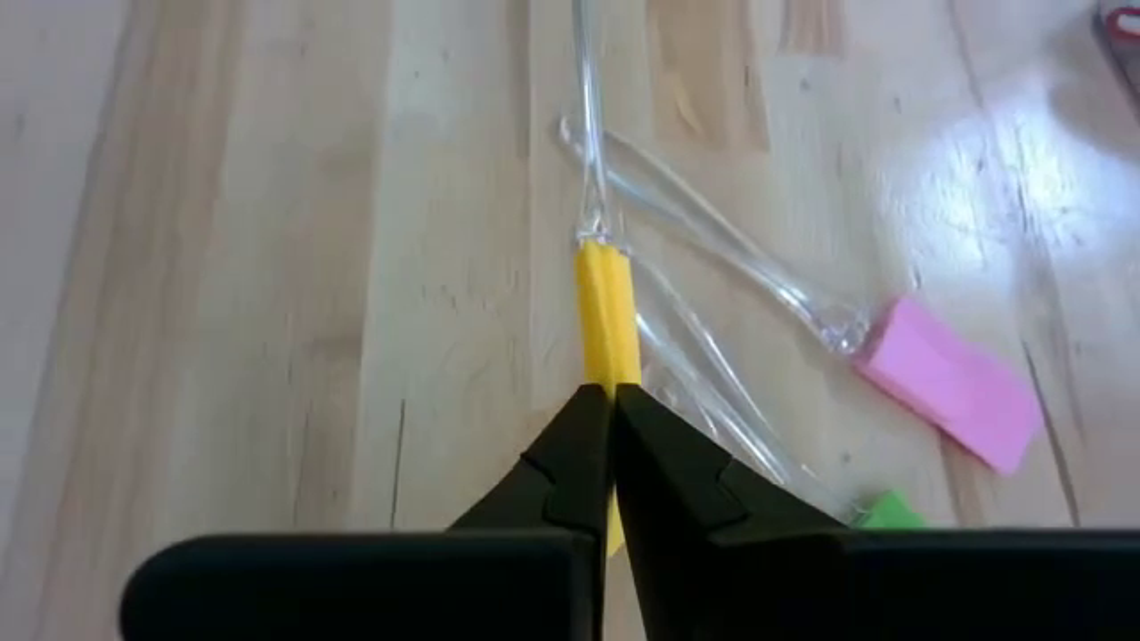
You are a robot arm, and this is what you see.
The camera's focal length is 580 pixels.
Question: To be at the pink block at pixel (928, 367), must the yellow block at pixel (608, 312) go farther from the camera or closer to it?
(A) closer
(B) farther
Answer: B

Question: From the camera's view, does the pink block at pixel (928, 367) sit to the right or to the left of the yellow block at pixel (608, 312)?
(A) right
(B) left
Answer: A

